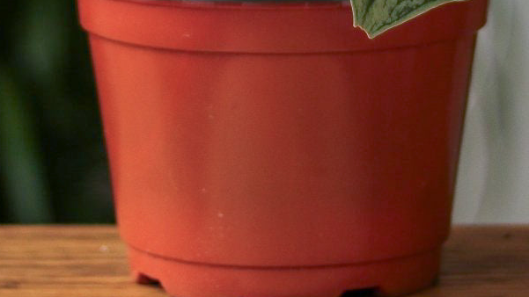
**Question:** At what distance from the camera does the red plastic pot appear? Report lengths in cm. Answer in a sentence.
**Answer:** The camera is separated from the red plastic pot by 59.6cm.

